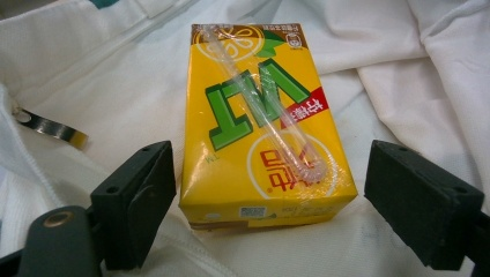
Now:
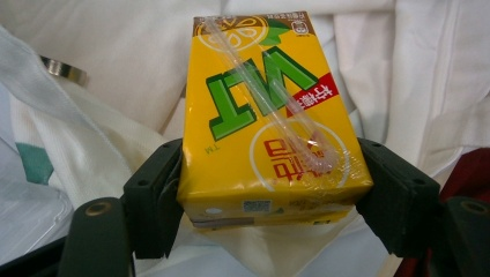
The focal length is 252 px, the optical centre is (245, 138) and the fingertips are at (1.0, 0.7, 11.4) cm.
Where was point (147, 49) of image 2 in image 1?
[158, 114]
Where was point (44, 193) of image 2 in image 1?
out of view
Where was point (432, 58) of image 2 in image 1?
out of view
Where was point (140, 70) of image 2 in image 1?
[147, 135]
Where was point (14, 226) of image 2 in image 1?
out of view
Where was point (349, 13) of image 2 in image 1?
[374, 64]
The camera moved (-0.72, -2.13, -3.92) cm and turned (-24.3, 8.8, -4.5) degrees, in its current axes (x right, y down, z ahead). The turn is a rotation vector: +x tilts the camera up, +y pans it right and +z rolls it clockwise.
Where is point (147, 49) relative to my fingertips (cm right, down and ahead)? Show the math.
Match in image 1: (158, 114)
Lens distortion: small
With the camera's turn undone = (158, 114) rotated by (24.3, -8.8, 4.5) degrees = (100, -24)
Parallax in y = -24 - 49 = -73 px
Pixels from centre = -24 - 138 = -162 px
Depth = (focal length * move down - pixels from centre * move ahead) / parallax = (252 * (-2.13) - (-162) * (-3.92)) / (-73) = (-536.76 - 635.04) / (-73) = -1171.8 / (-73) = 16.1 cm
Right of the camera: about -6.3 cm
Down from the camera: about -5.8 cm
Offset = (right, down, depth) - fingertips = (-6.3, -5.8, 16.1) - (1.0, 0.7, 11.4) = (-7.3, -6.5, 4.7) cm
Is that point where the fingertips would close? no
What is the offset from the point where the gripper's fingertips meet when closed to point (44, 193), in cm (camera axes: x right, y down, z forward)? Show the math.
Match in image 1: out of view, so can't triangulate
Estimated depth: about 15.7 cm
Right of the camera: about -12.7 cm
Down from the camera: about 3.4 cm
Offset = (right, down, depth) - fingertips = (-12.7, 3.4, 15.7) - (1.0, 0.7, 11.4) = (-13.7, 2.7, 4.3) cm
Is that point where the fingertips would close? no
